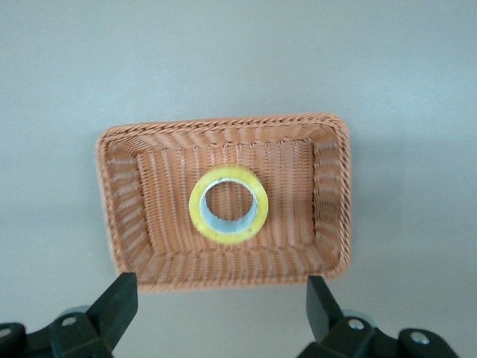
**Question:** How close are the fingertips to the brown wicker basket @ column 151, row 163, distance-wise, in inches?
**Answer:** Distance is 12.9 in.

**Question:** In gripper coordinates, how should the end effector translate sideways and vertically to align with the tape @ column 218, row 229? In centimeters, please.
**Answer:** Aligning the claw with the tape @ column 218, row 229 in the gripper's frame takes 2.4 cm to the left and 3.1 cm down.

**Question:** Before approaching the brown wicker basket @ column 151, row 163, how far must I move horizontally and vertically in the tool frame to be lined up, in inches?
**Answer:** Move the gripper 5.1 in to the left and 2.6 in up.

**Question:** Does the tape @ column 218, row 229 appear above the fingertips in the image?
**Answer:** Yes.

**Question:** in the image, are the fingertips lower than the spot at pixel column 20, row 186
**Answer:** Yes.

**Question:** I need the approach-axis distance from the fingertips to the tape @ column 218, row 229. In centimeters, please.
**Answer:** 26.6 cm along the approach axis.

